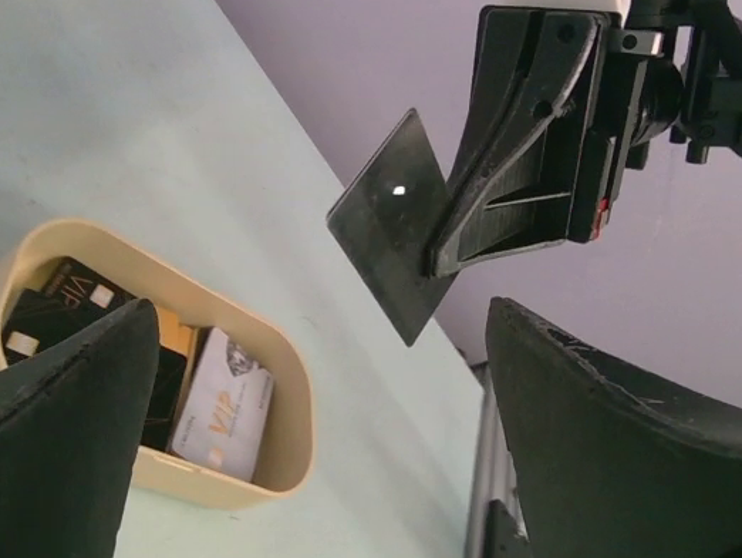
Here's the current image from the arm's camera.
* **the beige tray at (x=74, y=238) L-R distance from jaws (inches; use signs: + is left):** +4.7
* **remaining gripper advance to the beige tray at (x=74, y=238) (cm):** 10.6
